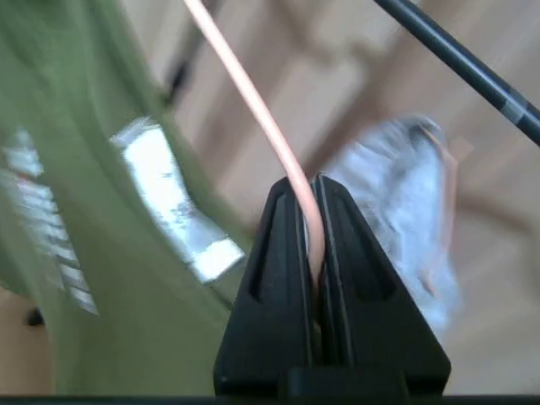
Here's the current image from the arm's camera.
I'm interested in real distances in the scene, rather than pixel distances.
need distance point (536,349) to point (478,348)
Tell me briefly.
4 inches
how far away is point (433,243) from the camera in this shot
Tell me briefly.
Somewhere near 15 inches.
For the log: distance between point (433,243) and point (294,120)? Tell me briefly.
Close to 14 inches.
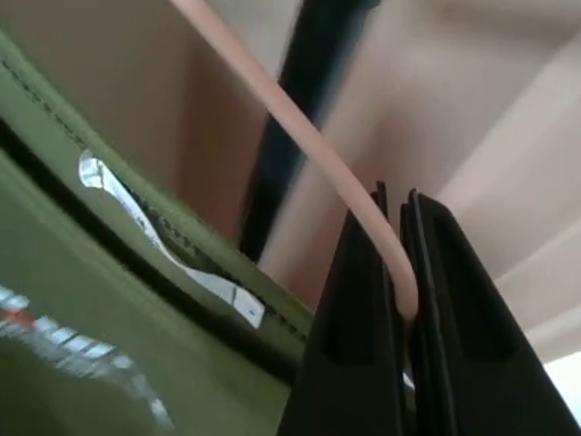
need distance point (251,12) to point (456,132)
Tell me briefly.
8 inches
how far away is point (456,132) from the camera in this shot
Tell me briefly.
Somewhere near 18 inches.
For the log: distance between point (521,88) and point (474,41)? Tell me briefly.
Close to 3 inches.
